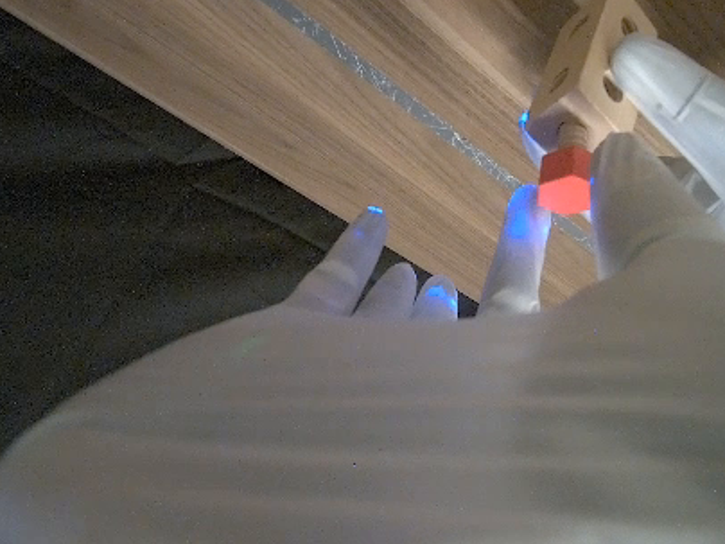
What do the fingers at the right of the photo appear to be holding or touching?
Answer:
A wooden block with holes
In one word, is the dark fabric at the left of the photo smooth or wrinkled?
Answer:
Wrinkled
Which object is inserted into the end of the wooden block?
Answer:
A red hex-headed screw
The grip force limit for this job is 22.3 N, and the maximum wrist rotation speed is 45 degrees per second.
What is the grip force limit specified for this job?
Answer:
22.3 N
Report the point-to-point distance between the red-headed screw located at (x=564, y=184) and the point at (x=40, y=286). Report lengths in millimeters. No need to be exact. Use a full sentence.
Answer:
The red-headed screw located at (x=564, y=184) and the point at (x=40, y=286) sit about 530 millimetres from each other.
